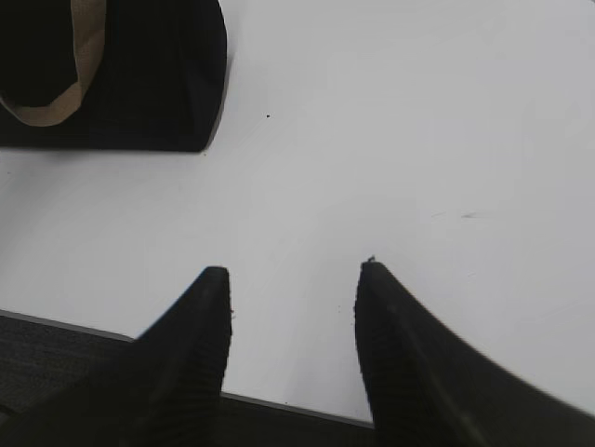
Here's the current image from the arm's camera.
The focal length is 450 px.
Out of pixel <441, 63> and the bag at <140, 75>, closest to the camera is the bag at <140, 75>.
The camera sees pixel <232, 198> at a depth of 41.0 cm.
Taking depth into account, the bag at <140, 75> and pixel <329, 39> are 23.7 cm apart.
